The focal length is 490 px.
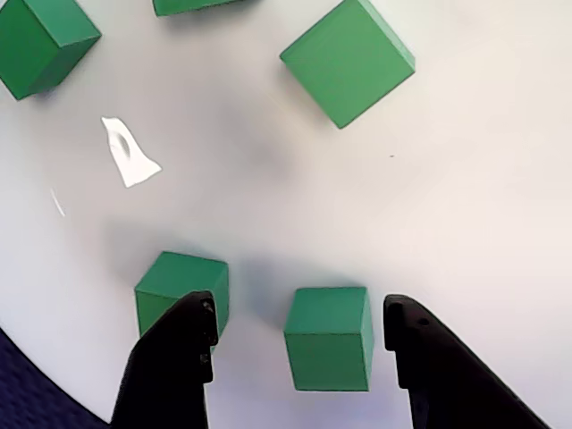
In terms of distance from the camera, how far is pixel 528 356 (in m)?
0.15

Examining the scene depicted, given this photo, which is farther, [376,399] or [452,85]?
[376,399]

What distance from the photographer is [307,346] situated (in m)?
0.13

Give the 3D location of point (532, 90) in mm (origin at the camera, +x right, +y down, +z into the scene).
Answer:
(55, -32, 114)

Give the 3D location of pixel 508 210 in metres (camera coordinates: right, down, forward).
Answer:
(0.052, 0.000, 0.129)

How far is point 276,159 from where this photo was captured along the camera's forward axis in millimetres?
135

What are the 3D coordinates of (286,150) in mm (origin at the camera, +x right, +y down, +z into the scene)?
(-10, -17, 133)

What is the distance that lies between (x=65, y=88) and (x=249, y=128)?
0.07m

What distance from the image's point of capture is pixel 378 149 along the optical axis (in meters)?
0.13

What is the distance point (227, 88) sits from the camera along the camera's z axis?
129 mm

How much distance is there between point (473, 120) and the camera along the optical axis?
121 mm

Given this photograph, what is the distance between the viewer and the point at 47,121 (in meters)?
0.14

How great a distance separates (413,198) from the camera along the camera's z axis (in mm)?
133

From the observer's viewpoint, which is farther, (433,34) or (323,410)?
(323,410)

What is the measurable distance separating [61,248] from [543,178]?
0.17 metres

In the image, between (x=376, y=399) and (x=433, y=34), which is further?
(x=376, y=399)

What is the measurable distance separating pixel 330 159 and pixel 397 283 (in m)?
0.04

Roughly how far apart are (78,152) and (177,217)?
0.141ft

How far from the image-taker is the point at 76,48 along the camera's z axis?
0.379ft

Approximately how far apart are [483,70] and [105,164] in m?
0.12

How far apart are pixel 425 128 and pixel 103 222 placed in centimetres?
11.0
